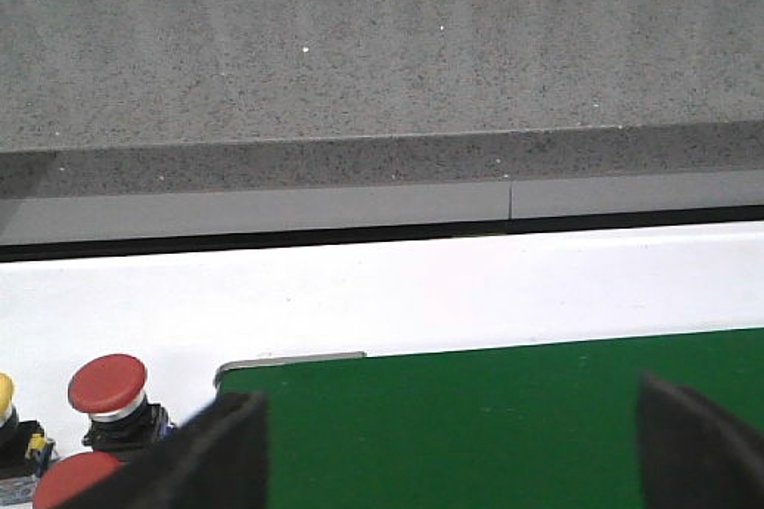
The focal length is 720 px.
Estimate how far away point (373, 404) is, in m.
0.361
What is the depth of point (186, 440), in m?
0.089
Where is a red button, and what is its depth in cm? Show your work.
Location: (105, 384)
Opposite edges: (71, 383), (145, 383)
Size in pixels = 145 - 71 = 74 px
Actual size ≈ 3.6 cm
Depth = focal length × actual size / size in pixels = 720 × 3.6 / 74 = 35.0 cm
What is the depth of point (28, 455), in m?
0.384
